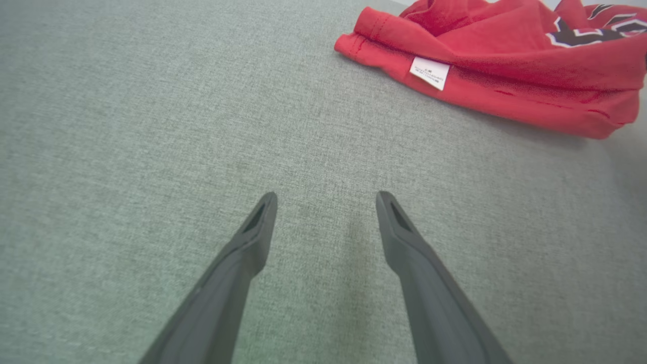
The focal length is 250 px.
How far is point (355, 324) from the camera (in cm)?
11.1
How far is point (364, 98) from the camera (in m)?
0.169
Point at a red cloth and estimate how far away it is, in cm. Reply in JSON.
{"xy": [547, 72], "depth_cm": 16.2}
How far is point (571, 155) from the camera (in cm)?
18.4
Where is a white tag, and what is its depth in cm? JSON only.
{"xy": [430, 70], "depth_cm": 17.4}
